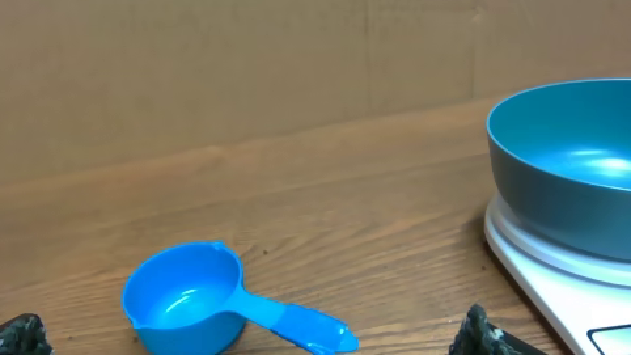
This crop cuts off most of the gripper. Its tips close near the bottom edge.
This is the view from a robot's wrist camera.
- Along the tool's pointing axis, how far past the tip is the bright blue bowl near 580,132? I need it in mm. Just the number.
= 257
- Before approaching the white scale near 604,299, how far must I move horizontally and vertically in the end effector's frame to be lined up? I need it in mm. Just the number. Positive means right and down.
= +211, +101
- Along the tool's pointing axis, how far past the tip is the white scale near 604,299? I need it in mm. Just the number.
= 130
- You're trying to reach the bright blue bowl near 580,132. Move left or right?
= right
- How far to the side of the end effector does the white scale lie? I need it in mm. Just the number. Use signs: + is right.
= +211
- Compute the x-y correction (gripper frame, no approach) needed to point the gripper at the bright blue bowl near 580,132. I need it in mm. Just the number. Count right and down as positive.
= +262, +38
